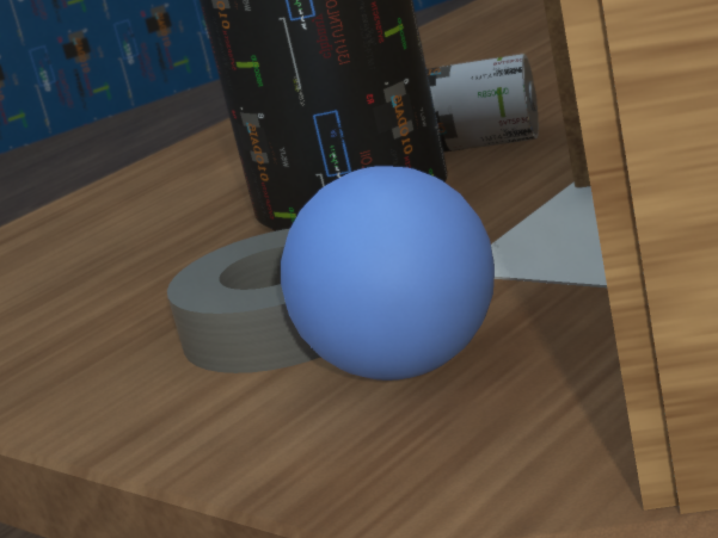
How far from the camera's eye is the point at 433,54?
2.384 feet

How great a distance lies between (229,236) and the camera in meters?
0.533

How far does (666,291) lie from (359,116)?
0.218m

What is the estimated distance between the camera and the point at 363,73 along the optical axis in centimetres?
48.2

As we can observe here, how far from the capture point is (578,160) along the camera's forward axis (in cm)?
48.9

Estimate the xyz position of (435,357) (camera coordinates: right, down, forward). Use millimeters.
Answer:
(20, 23, 374)

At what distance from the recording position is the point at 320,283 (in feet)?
1.199

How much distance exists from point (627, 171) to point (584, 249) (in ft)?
0.557

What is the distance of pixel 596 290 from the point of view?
1.374ft

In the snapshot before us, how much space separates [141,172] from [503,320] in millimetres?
268

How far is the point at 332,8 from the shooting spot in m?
0.472

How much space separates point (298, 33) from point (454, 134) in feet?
0.334

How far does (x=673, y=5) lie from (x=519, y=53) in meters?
0.435

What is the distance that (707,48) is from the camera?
26.4 cm

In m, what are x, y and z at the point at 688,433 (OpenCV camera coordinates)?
(0.067, 0.034, 0.295)

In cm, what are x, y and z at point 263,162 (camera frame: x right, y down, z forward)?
(-3.3, -3.6, 50.0)

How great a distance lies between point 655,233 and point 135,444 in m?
0.170

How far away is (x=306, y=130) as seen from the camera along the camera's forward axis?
486mm
